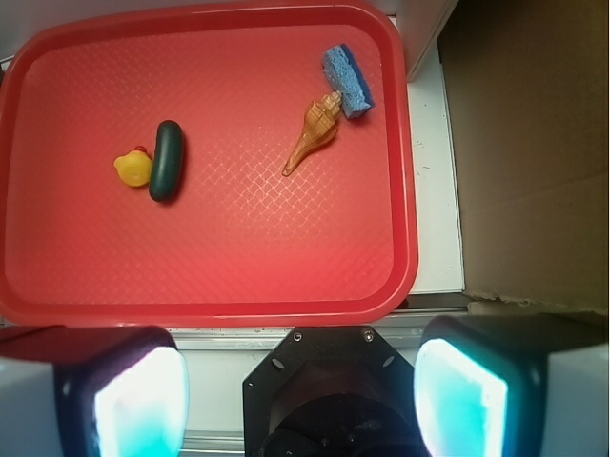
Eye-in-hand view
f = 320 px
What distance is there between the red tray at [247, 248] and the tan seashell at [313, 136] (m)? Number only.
0.120
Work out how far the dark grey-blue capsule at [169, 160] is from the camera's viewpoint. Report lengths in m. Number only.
0.282
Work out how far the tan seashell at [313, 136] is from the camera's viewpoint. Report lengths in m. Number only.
0.289
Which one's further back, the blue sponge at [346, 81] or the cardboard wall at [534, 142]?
blue sponge
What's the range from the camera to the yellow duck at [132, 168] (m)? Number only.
0.283
